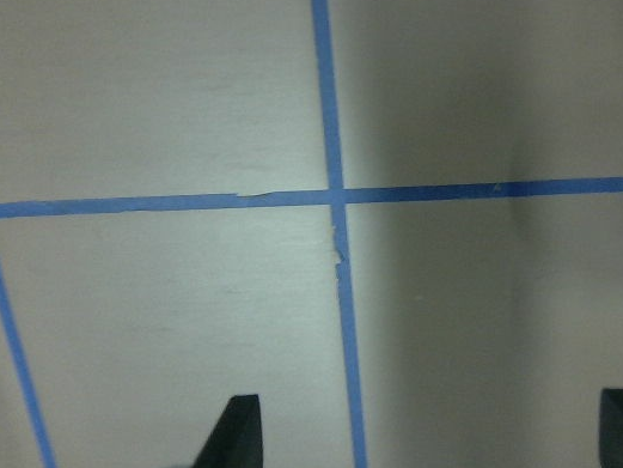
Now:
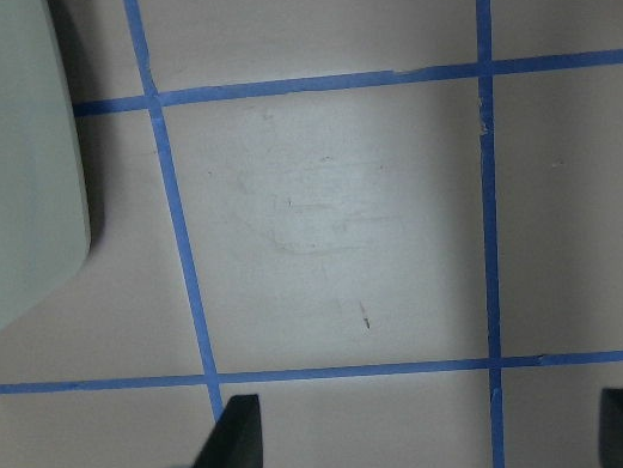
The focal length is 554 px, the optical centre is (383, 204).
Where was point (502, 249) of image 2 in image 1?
[363, 380]
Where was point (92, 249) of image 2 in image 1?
out of view
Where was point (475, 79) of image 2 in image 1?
[326, 207]
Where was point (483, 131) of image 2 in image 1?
[338, 260]
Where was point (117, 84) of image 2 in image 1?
out of view
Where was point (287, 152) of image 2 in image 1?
[126, 272]
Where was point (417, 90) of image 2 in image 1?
[265, 215]
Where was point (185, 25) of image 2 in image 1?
[8, 137]
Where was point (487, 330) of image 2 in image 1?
[349, 461]
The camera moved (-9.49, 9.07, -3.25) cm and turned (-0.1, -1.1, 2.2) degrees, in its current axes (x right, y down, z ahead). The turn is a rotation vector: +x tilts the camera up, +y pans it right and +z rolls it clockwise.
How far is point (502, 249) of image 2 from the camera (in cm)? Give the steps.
In image 1: (363, 380)
Lens distortion: small
Corrected for the turn = (363, 380) rotated by (0.1, 1.1, -2.2) degrees = (380, 379)
Parallax in y = 379 - 249 = 130 px
Pixels from centre = 379 - 204 = 175 px
Depth = (focal length · move down - pixels from centre · move ahead) / parallax = (554 · 9.07 - 175 · (-3.25)) / 130 = (5024.78 - (-568.75)) / 130 = 5593.53 / 130 = 43.0 cm
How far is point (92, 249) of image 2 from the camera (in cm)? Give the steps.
In image 1: out of view, so can't triangulate
Depth ≈ 44.5 cm
